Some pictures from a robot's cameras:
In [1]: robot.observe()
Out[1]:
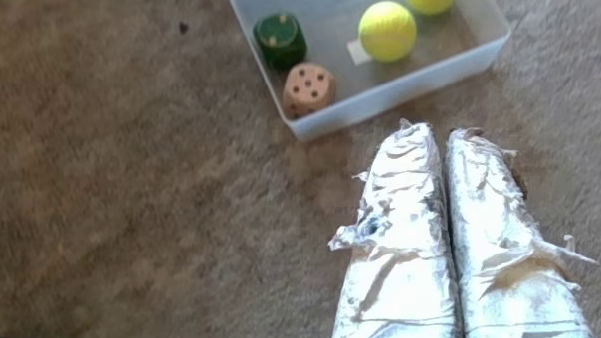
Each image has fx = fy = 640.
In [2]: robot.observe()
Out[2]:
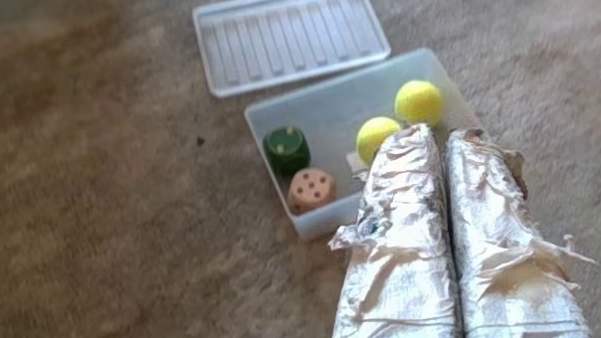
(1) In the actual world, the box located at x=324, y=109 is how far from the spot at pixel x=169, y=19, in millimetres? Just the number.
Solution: 322
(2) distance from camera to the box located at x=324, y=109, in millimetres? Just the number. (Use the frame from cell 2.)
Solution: 882
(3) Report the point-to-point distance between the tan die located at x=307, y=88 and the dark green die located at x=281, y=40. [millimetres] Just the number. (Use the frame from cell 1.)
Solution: 68
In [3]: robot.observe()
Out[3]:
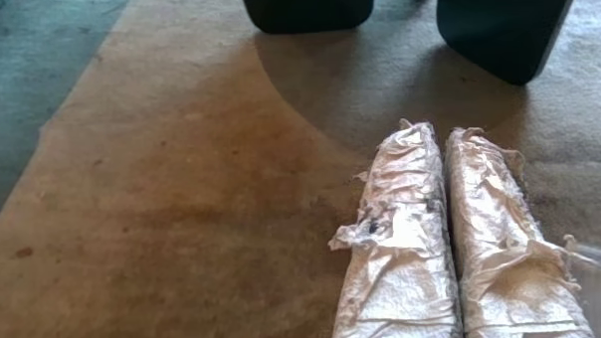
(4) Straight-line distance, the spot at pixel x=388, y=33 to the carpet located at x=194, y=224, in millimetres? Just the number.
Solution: 576
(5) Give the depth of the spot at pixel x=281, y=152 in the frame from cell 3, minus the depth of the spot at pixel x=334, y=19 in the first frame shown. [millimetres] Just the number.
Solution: 273
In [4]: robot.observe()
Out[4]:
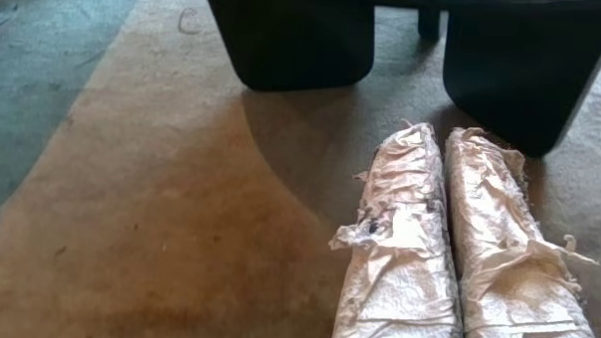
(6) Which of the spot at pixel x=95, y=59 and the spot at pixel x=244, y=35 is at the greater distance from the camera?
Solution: spot at pixel x=95, y=59
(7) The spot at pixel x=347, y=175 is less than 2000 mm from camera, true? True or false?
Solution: true
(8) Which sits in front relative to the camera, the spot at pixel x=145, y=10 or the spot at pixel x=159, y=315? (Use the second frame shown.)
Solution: spot at pixel x=159, y=315
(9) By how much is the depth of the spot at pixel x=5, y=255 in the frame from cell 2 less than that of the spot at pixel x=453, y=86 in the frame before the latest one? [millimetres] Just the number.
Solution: 316
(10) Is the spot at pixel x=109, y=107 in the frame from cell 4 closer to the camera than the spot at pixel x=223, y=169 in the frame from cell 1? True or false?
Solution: false
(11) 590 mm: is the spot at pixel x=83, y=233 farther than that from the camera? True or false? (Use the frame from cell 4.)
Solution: true
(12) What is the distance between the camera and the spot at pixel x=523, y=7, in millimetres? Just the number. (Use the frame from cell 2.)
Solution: 997
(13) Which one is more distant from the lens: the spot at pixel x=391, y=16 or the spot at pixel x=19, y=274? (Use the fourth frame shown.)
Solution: spot at pixel x=391, y=16
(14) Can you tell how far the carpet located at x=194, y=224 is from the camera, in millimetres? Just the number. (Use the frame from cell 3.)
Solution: 966
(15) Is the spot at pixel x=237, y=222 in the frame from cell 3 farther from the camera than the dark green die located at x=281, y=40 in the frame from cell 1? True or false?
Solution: true
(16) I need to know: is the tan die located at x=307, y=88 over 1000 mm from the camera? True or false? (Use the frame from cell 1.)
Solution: false
